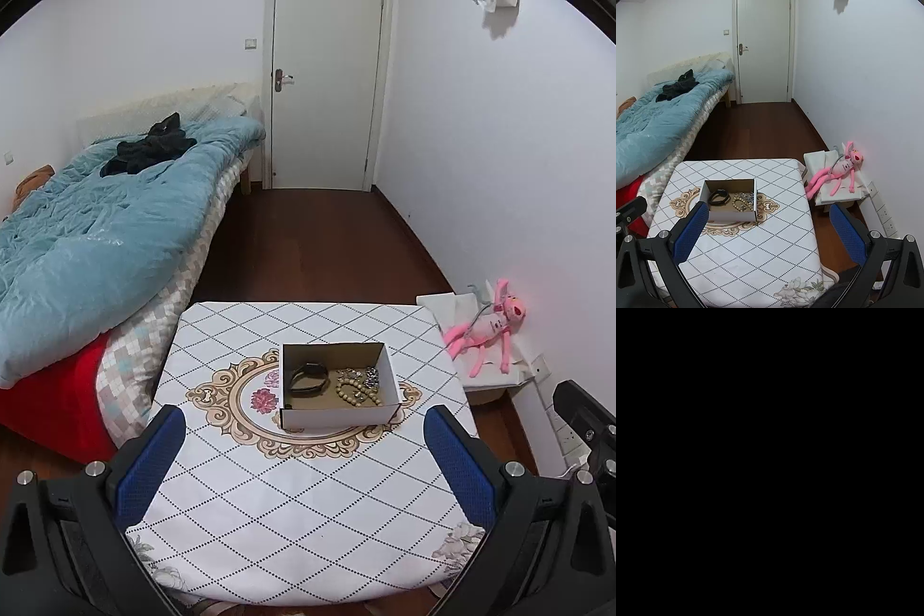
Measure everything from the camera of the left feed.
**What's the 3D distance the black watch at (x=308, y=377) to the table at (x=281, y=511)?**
23.6 cm

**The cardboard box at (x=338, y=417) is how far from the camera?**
40.6 cm

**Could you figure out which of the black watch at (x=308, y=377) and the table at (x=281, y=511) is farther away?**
the black watch

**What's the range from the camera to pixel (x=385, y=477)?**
37.2 cm

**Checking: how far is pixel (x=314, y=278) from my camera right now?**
144.1 cm

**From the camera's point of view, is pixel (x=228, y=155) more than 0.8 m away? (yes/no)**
yes

